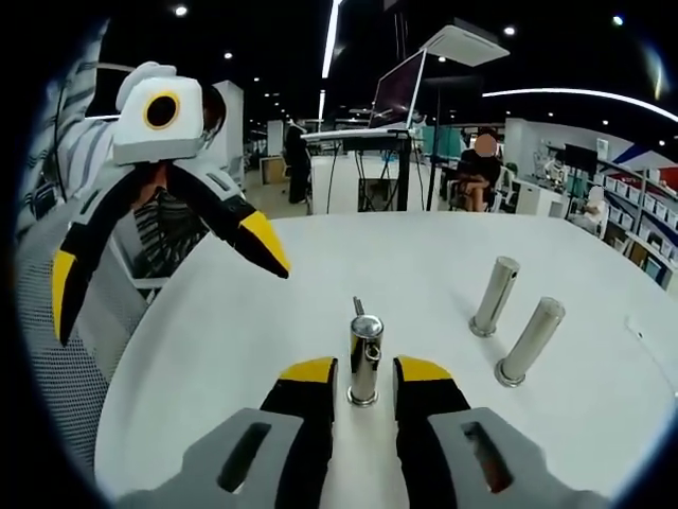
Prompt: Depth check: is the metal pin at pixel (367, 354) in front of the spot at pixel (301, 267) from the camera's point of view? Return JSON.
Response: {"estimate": true}

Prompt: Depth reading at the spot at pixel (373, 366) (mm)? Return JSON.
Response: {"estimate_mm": 92}

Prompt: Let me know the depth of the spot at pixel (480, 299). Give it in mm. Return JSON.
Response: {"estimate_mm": 199}

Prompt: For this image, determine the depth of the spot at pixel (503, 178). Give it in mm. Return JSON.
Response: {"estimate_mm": 2688}

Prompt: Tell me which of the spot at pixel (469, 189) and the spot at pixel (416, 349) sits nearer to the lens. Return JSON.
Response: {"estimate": "spot at pixel (416, 349)"}

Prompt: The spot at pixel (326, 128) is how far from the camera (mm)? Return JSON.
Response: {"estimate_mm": 4597}

